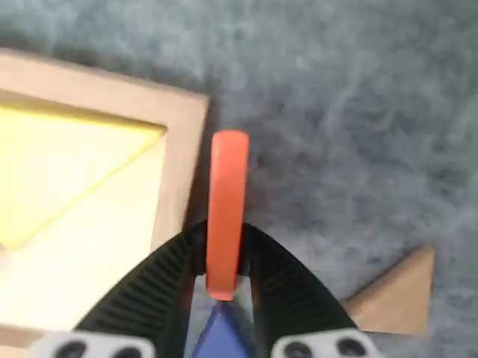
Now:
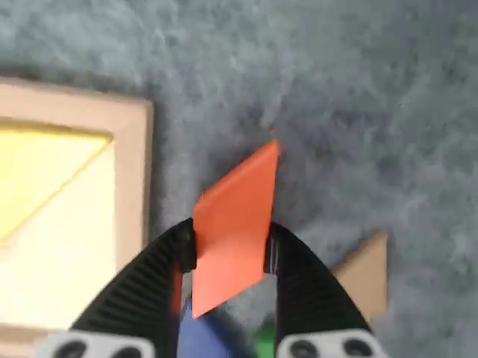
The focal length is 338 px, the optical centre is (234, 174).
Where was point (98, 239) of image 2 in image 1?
[133, 240]
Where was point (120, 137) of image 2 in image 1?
[173, 131]
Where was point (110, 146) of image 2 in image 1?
[162, 139]
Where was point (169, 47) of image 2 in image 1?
[235, 40]
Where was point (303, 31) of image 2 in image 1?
[374, 34]
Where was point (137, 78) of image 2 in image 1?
[197, 71]
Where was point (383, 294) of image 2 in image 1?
[425, 311]
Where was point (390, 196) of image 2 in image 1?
[441, 209]
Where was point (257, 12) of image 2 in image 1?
[330, 11]
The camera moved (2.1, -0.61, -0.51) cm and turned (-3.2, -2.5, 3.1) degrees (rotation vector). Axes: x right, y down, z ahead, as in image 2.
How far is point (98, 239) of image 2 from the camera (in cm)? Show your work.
Match in image 1: (133, 240)
Lens distortion: small
With the camera's turn undone = (133, 240) rotated by (3.2, 2.5, -3.1) degrees = (153, 225)
Parallax in x = 153 - 98 = 55 px
Pixels from centre = 153 - 234 = -81 px
Depth = (focal length · move right - pixels from centre · move ahead) / parallax = (338 · 2.1 - (-81) · (-0.51)) / 55 = (709.8 - 41.31) / 55 = 668.49 / 55 = 12.2 cm
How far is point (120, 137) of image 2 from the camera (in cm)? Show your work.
Match in image 1: (173, 131)
Lens distortion: small
With the camera's turn undone = (173, 131) rotated by (3.2, 2.5, -3.1) degrees = (185, 115)
Parallax in x = 185 - 120 = 65 px
Pixels from centre = 185 - 234 = -49 px
Depth = (focal length · move right - pixels from centre · move ahead) / parallax = (338 · 2.1 - (-49) · (-0.51)) / 65 = (709.8 - 24.99) / 65 = 684.81 / 65 = 10.5 cm
